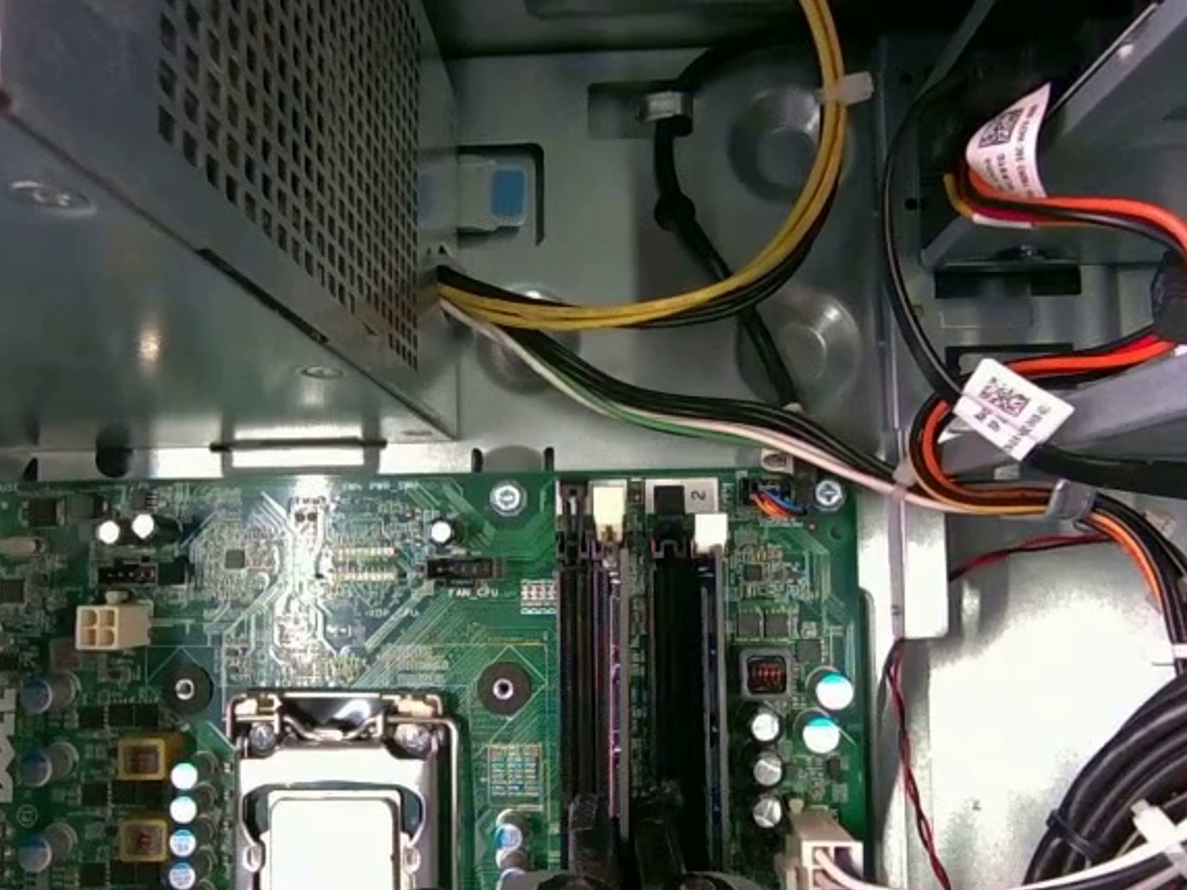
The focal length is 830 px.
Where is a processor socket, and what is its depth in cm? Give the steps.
Location: (345, 776)
Opposite edges: (238, 829), (455, 823)
Span in pixels = √((455 − 238)² + (829 − 823)²) = 217 px
Physical span ≈ 4.9 cm
Distance from the camera = focal length × physical span / span in pixels = 830 × 4.9 / 217 = 18.7 cm
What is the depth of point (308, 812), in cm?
18.3
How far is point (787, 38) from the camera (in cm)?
19.9
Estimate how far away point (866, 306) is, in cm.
19.8
